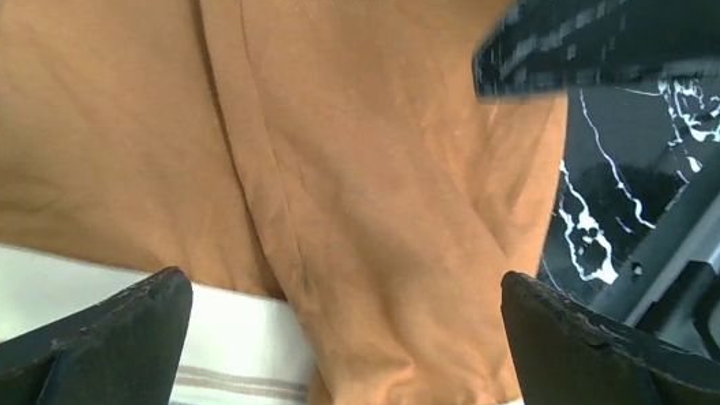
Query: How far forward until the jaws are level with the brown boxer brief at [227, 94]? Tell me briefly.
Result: Around 2.4 inches forward.
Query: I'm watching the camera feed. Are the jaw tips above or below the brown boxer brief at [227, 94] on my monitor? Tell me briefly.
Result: In the frame, the jaw tips are below the brown boxer brief at [227, 94].
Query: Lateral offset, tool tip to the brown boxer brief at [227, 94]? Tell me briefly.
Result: About 1.6 inches left.
